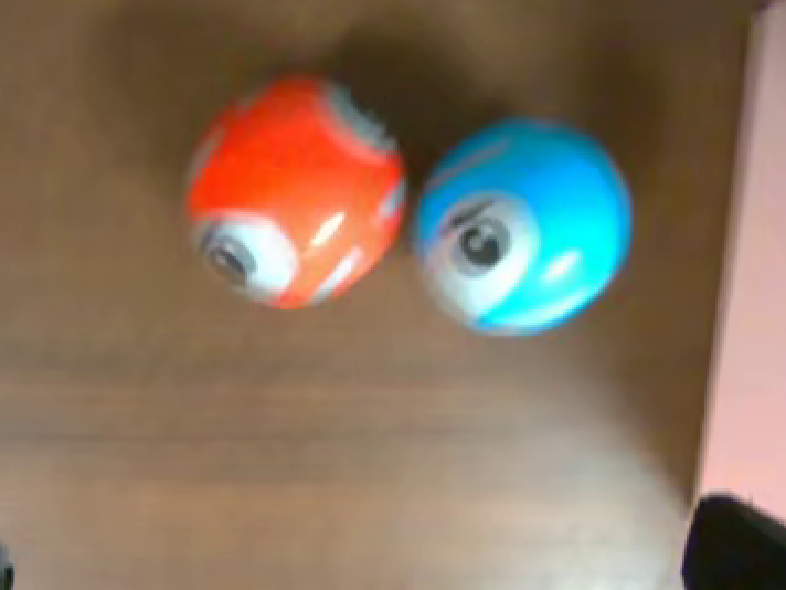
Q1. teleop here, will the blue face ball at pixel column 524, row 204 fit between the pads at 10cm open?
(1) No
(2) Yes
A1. (2)

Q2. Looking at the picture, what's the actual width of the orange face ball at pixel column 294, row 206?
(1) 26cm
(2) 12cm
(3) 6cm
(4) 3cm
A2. (3)

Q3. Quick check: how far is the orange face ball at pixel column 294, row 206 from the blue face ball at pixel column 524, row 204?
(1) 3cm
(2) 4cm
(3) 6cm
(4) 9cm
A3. (3)

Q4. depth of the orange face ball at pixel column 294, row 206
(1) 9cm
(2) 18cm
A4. (2)

